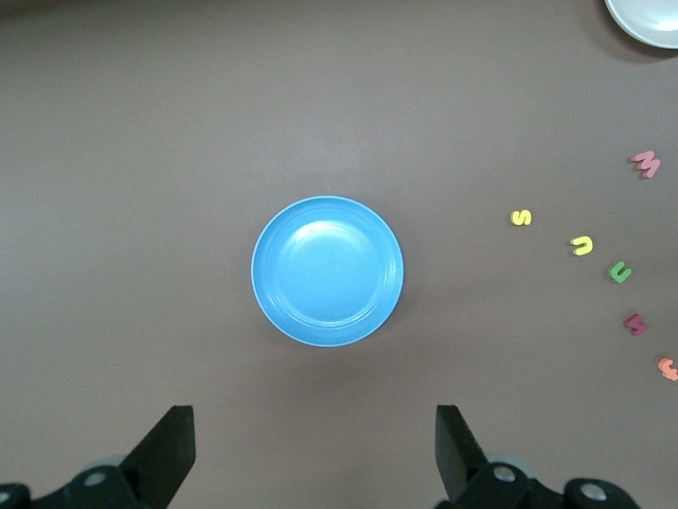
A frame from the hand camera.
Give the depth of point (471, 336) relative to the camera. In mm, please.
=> Estimated at 564 millimeters.
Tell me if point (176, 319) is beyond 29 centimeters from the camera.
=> yep
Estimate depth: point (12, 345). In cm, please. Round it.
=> The depth is 57 centimeters.
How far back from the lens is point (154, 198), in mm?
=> I'd say 551 millimeters.
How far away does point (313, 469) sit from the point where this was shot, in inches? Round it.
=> Close to 23 inches.
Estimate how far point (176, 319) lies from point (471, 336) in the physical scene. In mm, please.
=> They're about 408 millimeters apart.
